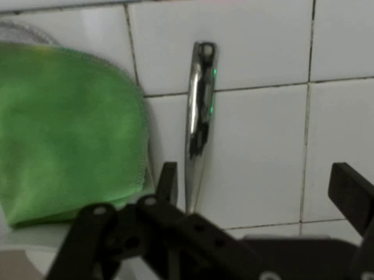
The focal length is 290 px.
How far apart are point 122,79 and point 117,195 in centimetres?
7.1

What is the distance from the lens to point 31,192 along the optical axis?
0.179 metres

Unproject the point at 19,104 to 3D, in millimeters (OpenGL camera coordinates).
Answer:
(-99, 21, -174)

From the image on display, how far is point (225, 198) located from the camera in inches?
8.47

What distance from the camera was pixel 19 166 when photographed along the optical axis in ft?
0.589

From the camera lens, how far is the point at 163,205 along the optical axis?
114mm

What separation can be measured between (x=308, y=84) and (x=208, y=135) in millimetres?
74

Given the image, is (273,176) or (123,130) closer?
(123,130)

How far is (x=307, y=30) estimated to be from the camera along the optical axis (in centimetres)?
17.2

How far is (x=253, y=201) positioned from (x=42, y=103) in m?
0.159

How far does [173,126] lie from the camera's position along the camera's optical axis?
19.5cm

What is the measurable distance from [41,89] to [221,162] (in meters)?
0.123

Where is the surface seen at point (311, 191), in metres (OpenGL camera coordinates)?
(0.095, -0.039, -0.213)

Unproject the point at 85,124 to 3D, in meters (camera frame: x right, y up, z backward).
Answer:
(-0.062, 0.009, -0.178)

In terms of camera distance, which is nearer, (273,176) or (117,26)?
(117,26)

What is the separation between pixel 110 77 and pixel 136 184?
2.64 inches

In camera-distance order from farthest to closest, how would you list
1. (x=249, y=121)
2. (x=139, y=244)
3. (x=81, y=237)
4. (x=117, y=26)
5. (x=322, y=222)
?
1. (x=322, y=222)
2. (x=249, y=121)
3. (x=117, y=26)
4. (x=139, y=244)
5. (x=81, y=237)

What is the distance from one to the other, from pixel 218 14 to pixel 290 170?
0.119 m

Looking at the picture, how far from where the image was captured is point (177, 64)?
0.180 metres

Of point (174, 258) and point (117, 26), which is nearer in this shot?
point (174, 258)

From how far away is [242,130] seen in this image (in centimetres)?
19.5

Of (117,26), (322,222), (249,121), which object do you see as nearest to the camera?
(117,26)

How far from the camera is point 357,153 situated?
0.660 ft
